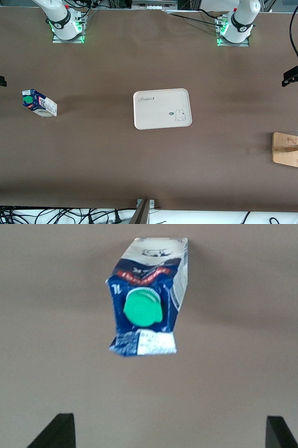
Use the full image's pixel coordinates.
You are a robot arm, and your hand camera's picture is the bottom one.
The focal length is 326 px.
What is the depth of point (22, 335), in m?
0.52
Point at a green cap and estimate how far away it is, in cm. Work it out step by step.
Location: (143, 307)
Edges: (143, 287), (143, 326)
Span in pixels = 326 - 287 = 39 px
Actual span ≈ 3.5 cm
Depth = focal length × actual span / span in pixels = 326 × 3.5 / 39 = 29.3 cm
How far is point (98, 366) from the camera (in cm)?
53.7
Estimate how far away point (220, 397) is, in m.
0.56
